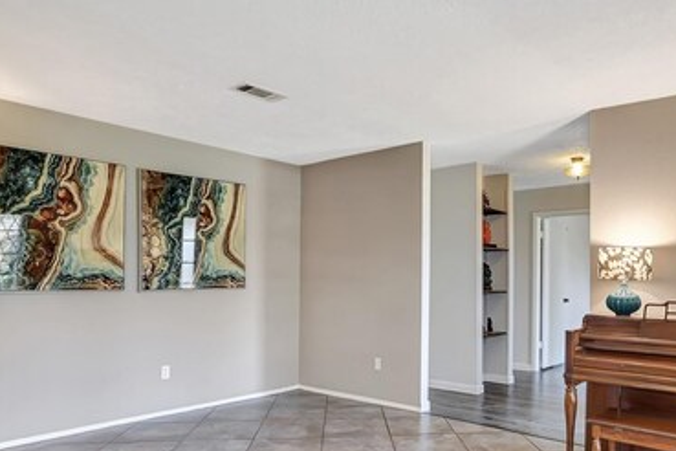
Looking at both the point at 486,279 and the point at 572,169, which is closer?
the point at 572,169

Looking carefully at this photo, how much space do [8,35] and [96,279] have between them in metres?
1.95

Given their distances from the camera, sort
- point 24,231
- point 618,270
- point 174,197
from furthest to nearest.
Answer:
point 174,197
point 24,231
point 618,270

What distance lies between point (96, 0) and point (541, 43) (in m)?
2.07

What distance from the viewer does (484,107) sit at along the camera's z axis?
12.2 ft

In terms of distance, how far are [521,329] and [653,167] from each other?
3549 mm

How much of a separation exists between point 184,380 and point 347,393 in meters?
1.51

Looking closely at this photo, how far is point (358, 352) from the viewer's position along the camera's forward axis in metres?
5.09

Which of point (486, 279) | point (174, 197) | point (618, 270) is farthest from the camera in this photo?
point (486, 279)

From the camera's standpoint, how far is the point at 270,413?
465 centimetres

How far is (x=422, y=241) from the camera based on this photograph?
467cm

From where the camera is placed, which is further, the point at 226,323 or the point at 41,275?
the point at 226,323

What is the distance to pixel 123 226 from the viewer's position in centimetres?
455

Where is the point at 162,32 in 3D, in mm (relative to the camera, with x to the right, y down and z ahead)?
(-835, -929, 2829)

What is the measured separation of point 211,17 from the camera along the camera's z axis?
2.64 metres

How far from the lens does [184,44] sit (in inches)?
117

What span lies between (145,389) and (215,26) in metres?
3.16

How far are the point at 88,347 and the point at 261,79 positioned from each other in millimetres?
2517

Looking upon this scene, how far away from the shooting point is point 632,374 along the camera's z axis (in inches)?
104

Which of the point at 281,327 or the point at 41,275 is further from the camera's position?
the point at 281,327

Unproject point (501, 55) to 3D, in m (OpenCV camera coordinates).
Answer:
(0.89, -0.90, 2.85)

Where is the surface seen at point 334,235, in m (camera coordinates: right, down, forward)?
(-0.01, 0.12, 5.43)

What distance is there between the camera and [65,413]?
416 cm
